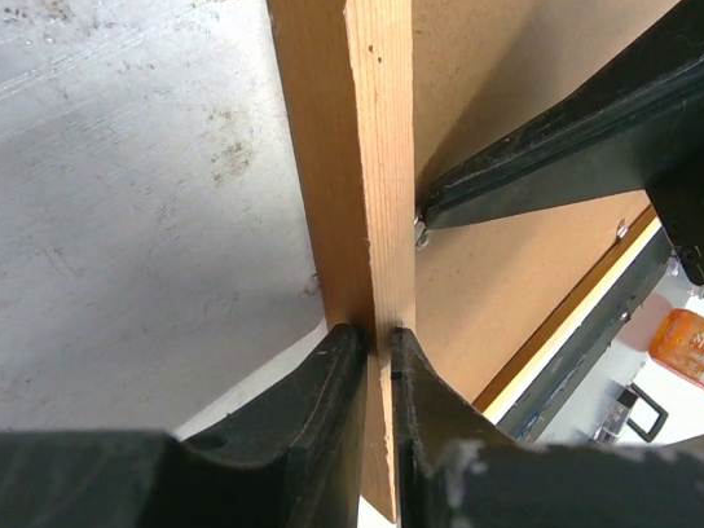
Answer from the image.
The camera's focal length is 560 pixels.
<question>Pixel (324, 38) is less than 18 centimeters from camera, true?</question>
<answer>yes</answer>
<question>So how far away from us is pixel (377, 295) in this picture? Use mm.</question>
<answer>130 millimeters</answer>
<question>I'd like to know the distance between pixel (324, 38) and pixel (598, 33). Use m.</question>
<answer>0.127 meters</answer>
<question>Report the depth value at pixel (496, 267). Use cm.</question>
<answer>20.7 centimeters</answer>
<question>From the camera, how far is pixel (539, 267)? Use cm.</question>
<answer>24.3 centimeters</answer>
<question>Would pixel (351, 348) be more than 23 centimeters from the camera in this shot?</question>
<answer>no</answer>
